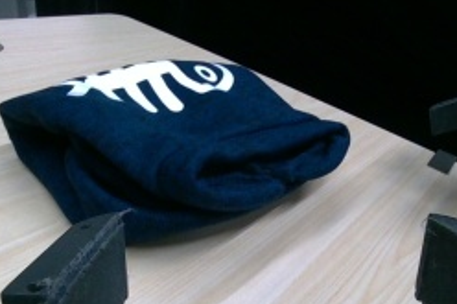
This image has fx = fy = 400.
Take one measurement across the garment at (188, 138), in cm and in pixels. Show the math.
Physical size: about 18.3 cm
Edge pixels: (39, 180), (293, 109)
Size in pixels = sqrt((293 - 39)^2 + (180 - 109)^2) = 264 px
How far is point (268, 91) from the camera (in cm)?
34.5
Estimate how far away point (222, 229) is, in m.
0.254
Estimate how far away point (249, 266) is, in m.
0.233
